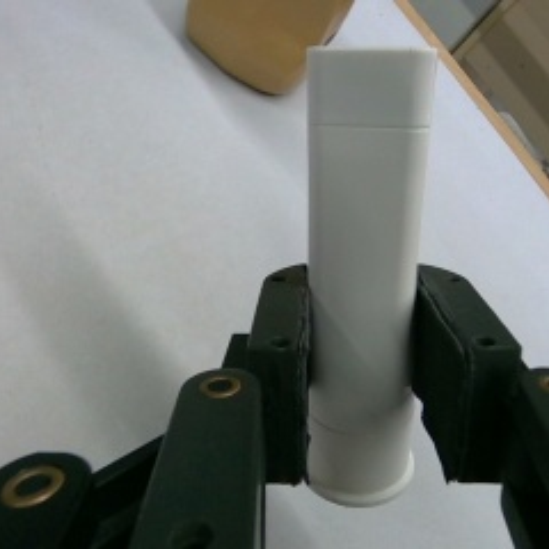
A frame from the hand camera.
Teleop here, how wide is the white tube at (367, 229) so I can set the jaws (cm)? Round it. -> Somewhere near 2 centimetres.
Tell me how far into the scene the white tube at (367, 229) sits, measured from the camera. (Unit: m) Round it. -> About 0.08 metres from the camera.
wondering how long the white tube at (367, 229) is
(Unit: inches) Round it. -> Somewhere around 3 inches.
